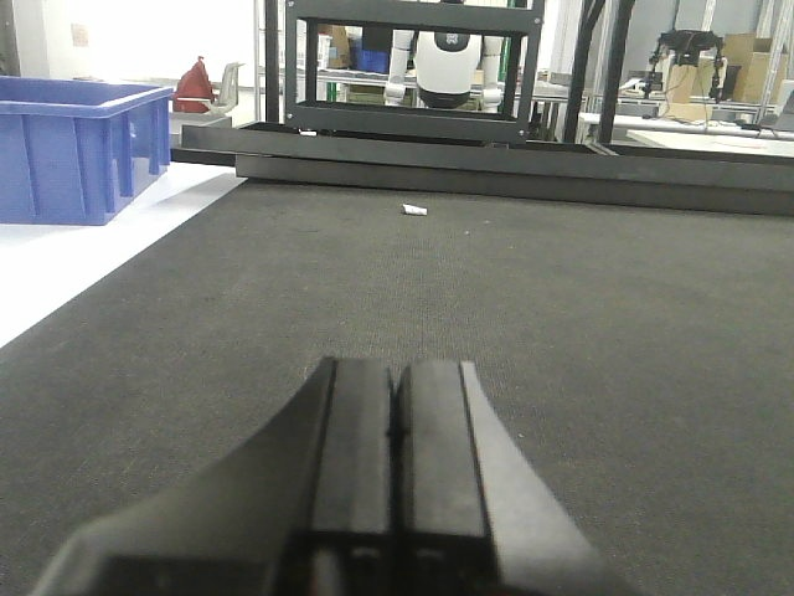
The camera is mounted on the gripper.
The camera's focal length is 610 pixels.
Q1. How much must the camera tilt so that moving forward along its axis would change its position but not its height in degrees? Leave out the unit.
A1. 23

